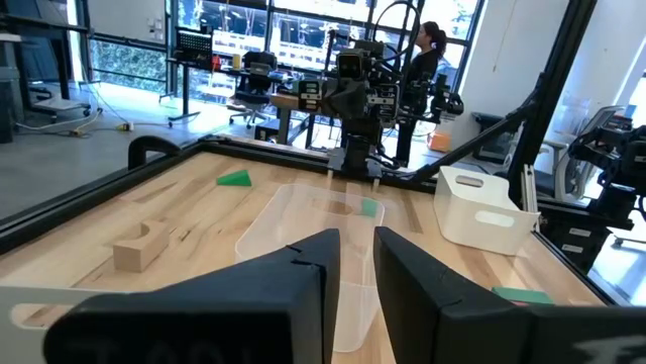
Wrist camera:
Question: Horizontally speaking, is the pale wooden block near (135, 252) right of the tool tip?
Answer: Nope.

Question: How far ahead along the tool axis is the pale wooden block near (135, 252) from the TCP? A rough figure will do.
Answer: ~8 inches.

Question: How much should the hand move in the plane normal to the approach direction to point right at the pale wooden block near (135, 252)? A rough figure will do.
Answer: Left: 8 inches and down: 5 inches.

